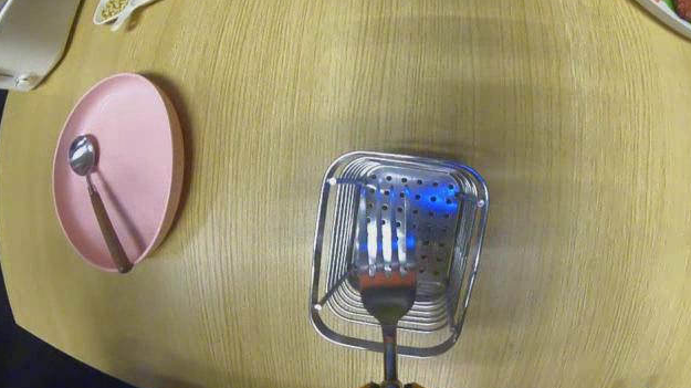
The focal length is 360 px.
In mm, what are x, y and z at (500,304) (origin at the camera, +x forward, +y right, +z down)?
(245, 117, 95)

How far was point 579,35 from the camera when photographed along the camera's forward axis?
225 millimetres

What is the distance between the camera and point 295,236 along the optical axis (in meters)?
0.28

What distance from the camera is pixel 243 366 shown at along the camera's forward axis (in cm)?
30.0

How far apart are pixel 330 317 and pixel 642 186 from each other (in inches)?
11.18

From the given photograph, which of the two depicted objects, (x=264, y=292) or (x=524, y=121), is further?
(x=264, y=292)

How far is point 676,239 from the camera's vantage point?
0.21 meters

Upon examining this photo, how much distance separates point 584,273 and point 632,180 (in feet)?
0.31

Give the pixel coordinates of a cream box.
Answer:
[24,29]

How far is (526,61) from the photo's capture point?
237mm

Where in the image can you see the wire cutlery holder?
[337, 244]

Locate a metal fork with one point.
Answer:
[386, 266]

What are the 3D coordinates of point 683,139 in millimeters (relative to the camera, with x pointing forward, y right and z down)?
(204, 279, -69)

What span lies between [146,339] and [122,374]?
0.11 metres

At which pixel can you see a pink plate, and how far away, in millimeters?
(140,161), 309 millimeters

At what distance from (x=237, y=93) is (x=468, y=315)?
0.919ft

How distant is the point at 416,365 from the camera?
0.853ft

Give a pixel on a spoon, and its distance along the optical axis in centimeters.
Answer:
[94,195], 30.9 centimeters

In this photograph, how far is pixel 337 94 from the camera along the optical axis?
0.27 meters

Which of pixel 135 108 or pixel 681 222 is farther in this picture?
pixel 135 108

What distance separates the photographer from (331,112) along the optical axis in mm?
272
